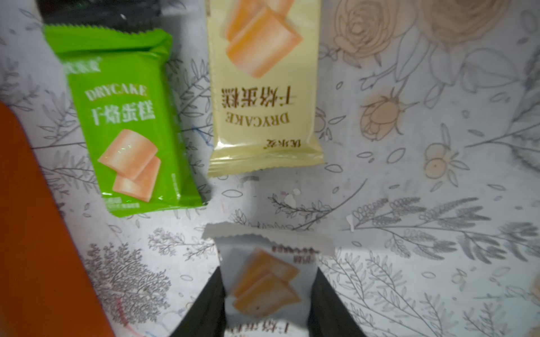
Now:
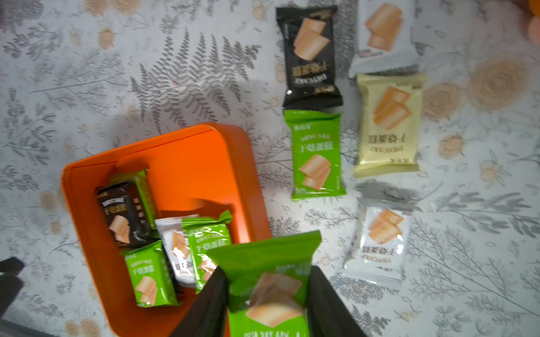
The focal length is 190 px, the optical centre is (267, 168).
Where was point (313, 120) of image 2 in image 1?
[104, 52]
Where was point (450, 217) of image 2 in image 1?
[375, 237]
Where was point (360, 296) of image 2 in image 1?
out of view
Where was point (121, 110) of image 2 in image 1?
out of view
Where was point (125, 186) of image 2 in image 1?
out of view
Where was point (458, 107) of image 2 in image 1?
[396, 38]
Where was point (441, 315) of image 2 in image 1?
out of view
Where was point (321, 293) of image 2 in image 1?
on the gripper
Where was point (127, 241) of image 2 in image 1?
out of view
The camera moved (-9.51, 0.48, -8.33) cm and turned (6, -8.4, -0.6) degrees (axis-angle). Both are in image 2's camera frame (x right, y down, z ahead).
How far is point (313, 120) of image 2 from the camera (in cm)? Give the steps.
In image 1: (104, 52)
Lens distortion: small, but non-square pixels can throw off triangulation
Depth by eye: about 17.3 cm
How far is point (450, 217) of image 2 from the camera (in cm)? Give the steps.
In image 1: (375, 237)
Lens distortion: small
With the camera's turn undone = (375, 237) rotated by (-6, 8.4, 0.6) degrees = (421, 271)
Shift in y = 271 - 217 = 54 px
Pixels from centre = 271 - 168 = 103 px
Depth = (focal length * move down - pixels from centre * move ahead) / shift = (190 * 0.48 - 103 * (-8.33)) / 54 = (91.2 - (-857.99)) / 54 = 949.19 / 54 = 17.6 cm
